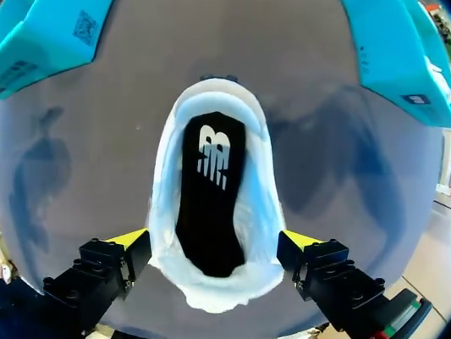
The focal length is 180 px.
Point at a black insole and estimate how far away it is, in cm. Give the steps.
Pixel: (215, 137)
Edges: (181, 194), (237, 195)
Span in the image = √((237 - 181)² + (195 - 194)²) = 56 px
Physical span ≈ 5.4 cm
Distance from the camera = focal length × physical span / span in the image = 180 × 5.4 / 56 = 17.4 cm
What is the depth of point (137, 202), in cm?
21.7
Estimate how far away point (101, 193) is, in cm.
21.3
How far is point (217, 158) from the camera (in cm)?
16.3
